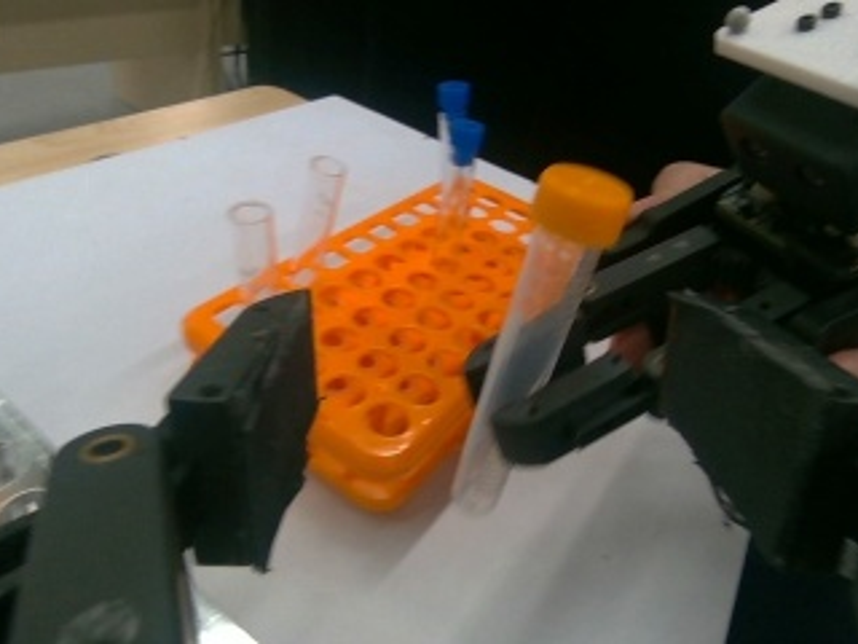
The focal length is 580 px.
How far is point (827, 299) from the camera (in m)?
0.150
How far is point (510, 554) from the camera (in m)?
0.252
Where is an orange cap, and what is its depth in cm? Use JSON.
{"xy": [583, 199], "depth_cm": 12.4}
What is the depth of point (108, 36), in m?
1.516
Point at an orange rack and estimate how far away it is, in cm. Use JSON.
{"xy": [408, 288], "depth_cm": 30.5}
